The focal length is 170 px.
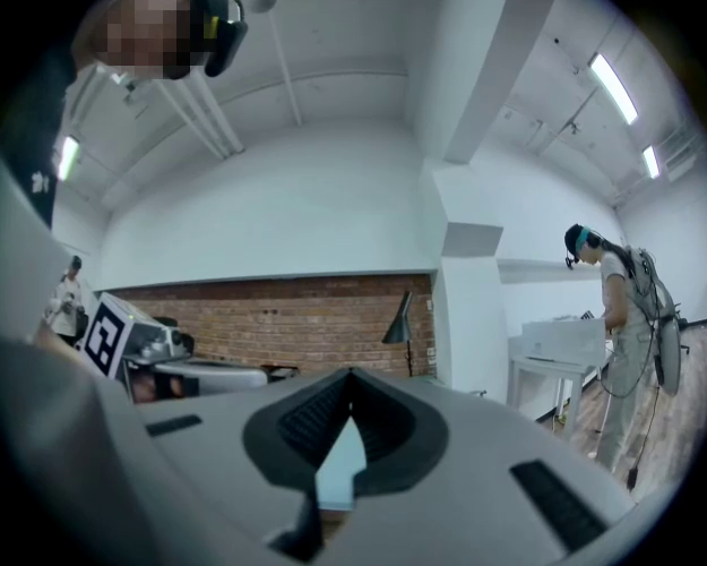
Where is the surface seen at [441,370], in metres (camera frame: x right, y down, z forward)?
(0.526, 0.523, 0.882)

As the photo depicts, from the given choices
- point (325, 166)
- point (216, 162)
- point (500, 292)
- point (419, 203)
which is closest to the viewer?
point (500, 292)

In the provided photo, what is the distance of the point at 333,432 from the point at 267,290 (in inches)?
45.64

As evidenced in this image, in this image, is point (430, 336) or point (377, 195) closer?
point (430, 336)

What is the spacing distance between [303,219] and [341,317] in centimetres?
67.5

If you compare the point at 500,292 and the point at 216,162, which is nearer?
the point at 500,292

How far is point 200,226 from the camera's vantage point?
1070mm

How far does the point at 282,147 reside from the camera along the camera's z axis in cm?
123.4

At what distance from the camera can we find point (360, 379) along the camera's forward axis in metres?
0.099

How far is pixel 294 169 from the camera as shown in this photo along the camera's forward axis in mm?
1157

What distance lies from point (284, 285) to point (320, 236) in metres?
0.409

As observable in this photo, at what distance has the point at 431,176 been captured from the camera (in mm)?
889

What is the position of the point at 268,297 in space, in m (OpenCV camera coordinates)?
(-0.571, 0.094, 1.079)

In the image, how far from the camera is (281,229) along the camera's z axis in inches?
40.68

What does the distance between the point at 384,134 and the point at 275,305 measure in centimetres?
170.3

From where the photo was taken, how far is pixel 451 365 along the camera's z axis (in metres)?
0.783

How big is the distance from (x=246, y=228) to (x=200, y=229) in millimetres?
477

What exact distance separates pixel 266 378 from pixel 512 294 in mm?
1609

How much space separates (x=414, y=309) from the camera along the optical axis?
41.07 inches

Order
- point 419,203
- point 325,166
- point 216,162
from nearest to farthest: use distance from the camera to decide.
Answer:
point 419,203
point 325,166
point 216,162

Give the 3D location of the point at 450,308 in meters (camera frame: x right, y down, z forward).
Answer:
(0.531, 0.138, 0.851)

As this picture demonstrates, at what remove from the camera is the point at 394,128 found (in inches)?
50.17

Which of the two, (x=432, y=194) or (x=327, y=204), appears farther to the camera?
(x=327, y=204)
